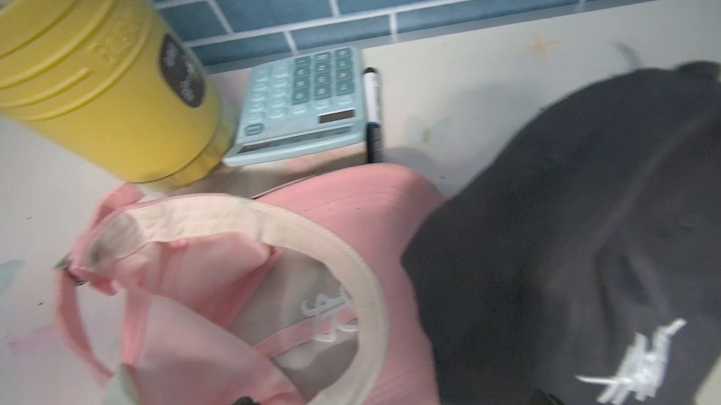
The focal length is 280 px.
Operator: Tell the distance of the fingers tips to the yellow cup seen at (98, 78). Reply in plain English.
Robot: The separation between the fingertips and the yellow cup seen at (98, 78) measures 23.6 cm.
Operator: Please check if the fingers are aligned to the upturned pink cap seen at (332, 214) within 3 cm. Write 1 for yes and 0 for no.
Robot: 0
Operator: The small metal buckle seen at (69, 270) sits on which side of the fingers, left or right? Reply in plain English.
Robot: Relative to the end effector, the small metal buckle seen at (69, 270) falls on the left.
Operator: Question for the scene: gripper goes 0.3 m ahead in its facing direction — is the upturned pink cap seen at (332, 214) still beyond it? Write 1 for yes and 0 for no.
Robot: 0
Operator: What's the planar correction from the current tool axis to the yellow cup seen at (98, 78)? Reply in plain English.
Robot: To line the gripper up with the yellow cup seen at (98, 78) in its own frame, it should move 17.5 cm left and 9.3 cm up.
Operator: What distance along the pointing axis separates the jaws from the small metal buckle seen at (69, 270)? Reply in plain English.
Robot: In the pointing direction, the distance still to close between the jaws and the small metal buckle seen at (69, 270) is 8.1 cm.
